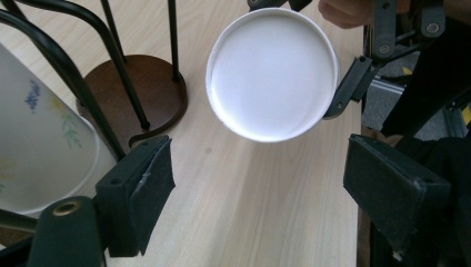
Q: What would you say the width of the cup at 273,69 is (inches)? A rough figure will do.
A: 2 in.
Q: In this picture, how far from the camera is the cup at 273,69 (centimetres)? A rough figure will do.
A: 10 cm.
